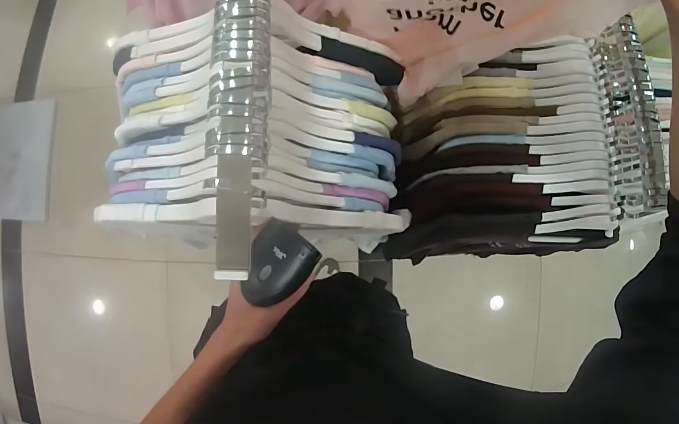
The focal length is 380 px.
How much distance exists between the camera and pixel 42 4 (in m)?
1.415

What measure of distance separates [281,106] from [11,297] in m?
1.744

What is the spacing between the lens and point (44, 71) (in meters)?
1.354

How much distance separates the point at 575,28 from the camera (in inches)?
14.08

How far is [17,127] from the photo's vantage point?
4.221 feet

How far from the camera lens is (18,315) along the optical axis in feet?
4.048

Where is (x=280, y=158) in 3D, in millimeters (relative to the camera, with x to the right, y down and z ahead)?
(-62, -56, 398)

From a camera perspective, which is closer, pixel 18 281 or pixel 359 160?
pixel 359 160

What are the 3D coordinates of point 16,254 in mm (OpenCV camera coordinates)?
(-1501, 245, 1315)

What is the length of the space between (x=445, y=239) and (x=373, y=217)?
0.134 meters

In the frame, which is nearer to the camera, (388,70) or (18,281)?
(388,70)

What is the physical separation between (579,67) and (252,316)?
0.540 m

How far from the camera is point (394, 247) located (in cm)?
62.8

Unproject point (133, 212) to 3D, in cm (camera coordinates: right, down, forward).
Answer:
(-25.2, 0.5, 42.1)

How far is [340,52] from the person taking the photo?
1.582 ft

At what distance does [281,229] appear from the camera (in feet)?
1.160

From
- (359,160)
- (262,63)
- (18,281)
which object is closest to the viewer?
(262,63)

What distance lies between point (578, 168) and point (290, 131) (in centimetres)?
38.7

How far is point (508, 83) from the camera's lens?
0.494 meters

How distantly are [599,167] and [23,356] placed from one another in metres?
2.096

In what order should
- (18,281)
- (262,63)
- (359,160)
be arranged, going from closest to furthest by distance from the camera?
(262,63), (359,160), (18,281)

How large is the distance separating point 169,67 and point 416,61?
0.355 m
